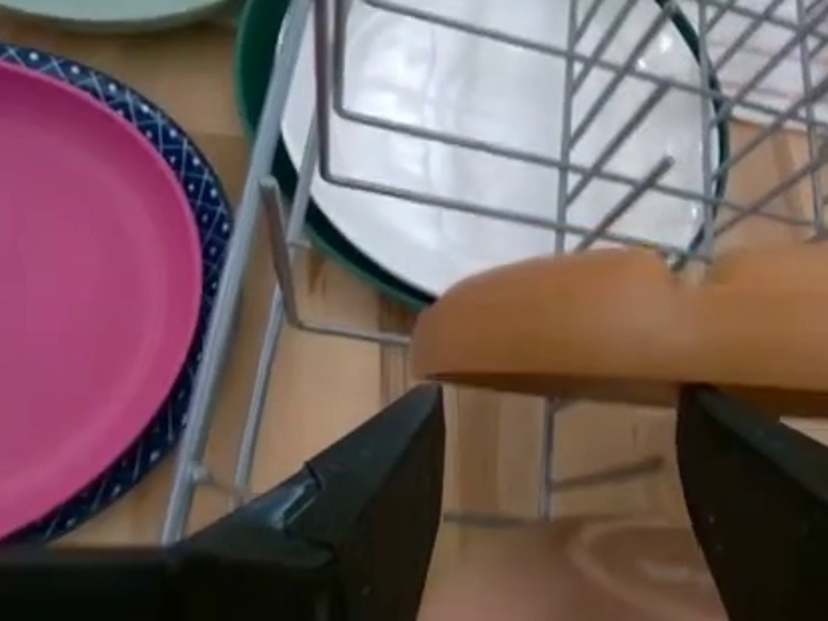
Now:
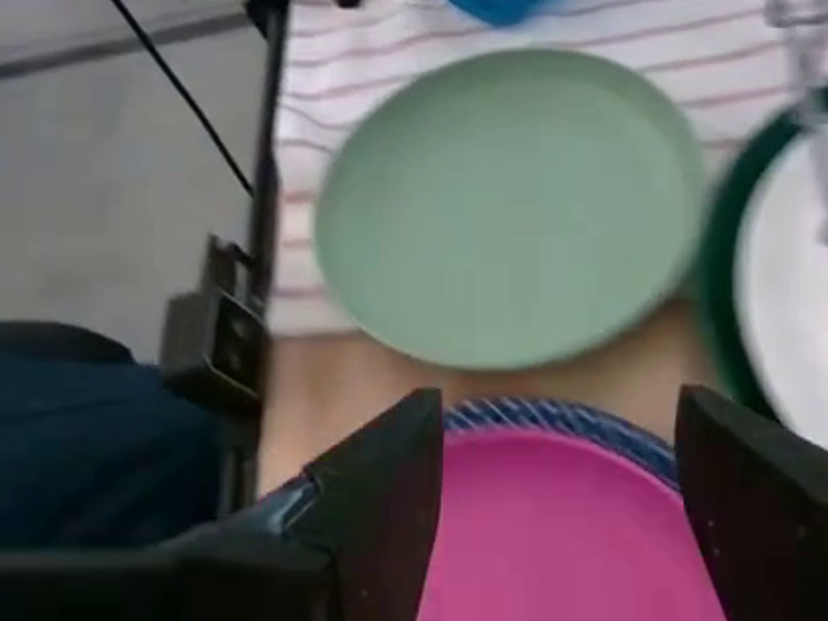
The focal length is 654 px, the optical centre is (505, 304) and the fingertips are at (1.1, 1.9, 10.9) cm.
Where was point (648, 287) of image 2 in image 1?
[183, 5]
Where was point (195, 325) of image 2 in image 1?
out of view
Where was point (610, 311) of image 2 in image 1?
[136, 5]
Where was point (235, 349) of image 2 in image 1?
out of view
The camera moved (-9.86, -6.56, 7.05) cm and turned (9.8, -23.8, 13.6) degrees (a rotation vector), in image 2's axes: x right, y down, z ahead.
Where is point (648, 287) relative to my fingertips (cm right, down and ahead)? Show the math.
Match in image 1: (183, 5)
Lens distortion: small
With the camera's turn undone = (183, 5) rotated by (-9.8, 23.8, -13.6) degrees = (446, 197)
Shift in x = 446 − 648 = -202 px
Pixels from centre = 446 − 505 = -59 px
Depth = (focal length × move right − pixels from centre × move ahead) ÷ shift = (654 × (-9.86) − (-59) × 7.05) ÷ (-202) = (-6448.44 − (-415.95)) ÷ (-202) = -6032.49 ÷ (-202) = 29.9 cm
Right of the camera = (x − centre x) × depth ÷ focal length = (648 − 505) × 29.9 ÷ 654 = 6.5 cm
Down from the camera = (y − centre y) × depth ÷ focal length = (287 − 304) × 29.9 ÷ 654 = -0.8 cm
From the fingertips = (right, down, depth) − fingertips = (6.5, -0.8, 29.9) − (1.1, 1.9, 10.9) = (5.4, -2.7, 19.0) cm
Between the fingers? no
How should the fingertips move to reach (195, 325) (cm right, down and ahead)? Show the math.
Match in image 1: out of view, so can't triangulate
Depth ≈ 29.7 cm
Right of the camera = (x − centre x) × depth ÷ focal length = (195 − 505) × 29.7 ÷ 654 = -14.1 cm
Down from the camera = (y − centre y) × depth ÷ focal length = (325 − 304) × 29.7 ÷ 654 = 1.0 cm
From the fingertips = (right, down, depth) − fingertips = (-14.1, 1.0, 29.7) − (1.1, 1.9, 10.9) = (-15.2, -0.9, 18.8) cm
Between the fingers? no
